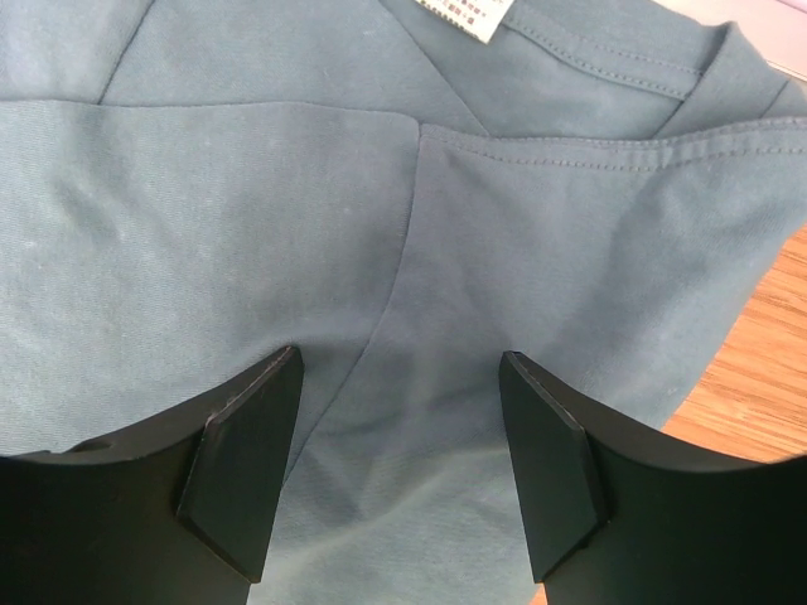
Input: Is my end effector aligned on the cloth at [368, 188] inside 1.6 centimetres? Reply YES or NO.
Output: NO.
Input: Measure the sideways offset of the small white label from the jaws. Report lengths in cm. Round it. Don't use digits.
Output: Two centimetres to the right.
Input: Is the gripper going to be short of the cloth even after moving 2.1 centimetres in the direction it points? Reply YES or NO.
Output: YES.
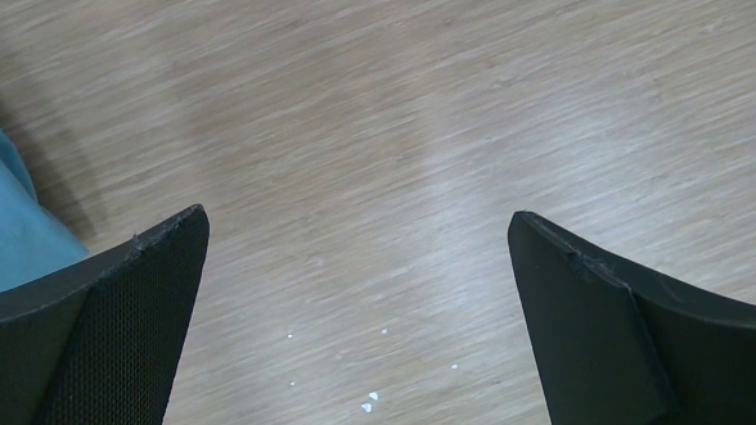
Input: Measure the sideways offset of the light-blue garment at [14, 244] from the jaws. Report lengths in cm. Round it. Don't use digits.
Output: Twenty-three centimetres to the left.
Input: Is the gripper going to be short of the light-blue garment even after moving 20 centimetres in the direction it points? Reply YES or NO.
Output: NO.
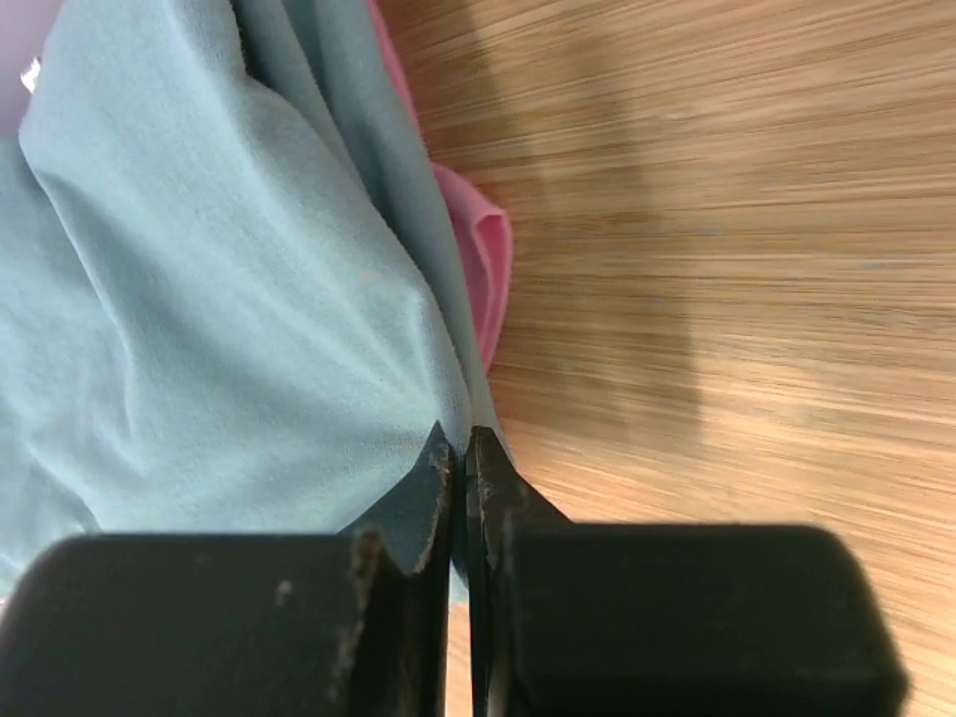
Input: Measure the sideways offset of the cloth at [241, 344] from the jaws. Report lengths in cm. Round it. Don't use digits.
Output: Eight centimetres to the left.
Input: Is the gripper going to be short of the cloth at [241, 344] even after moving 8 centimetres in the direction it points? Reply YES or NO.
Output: NO.
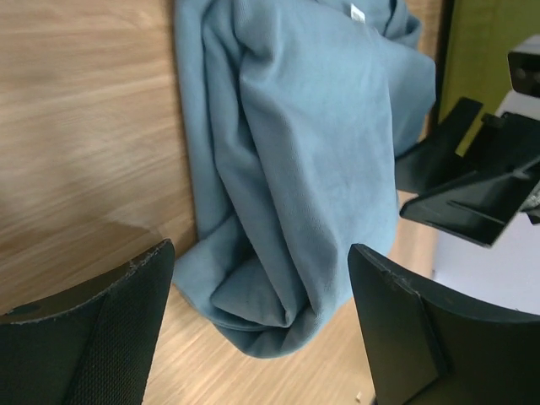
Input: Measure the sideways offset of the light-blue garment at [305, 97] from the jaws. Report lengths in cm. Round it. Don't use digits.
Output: Two centimetres to the right.
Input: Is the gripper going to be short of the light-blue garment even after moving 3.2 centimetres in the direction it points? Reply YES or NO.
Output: YES.
